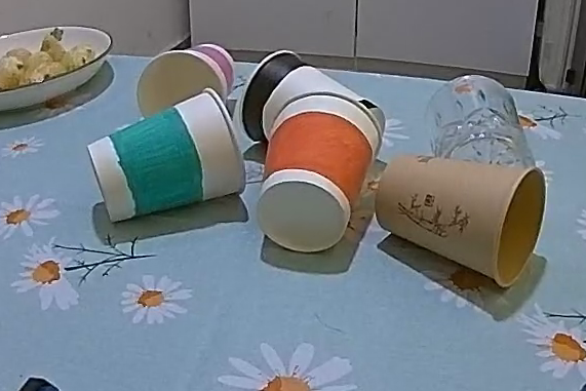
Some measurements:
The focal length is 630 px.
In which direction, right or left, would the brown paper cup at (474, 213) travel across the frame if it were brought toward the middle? Left
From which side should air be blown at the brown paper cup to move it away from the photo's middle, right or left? Left
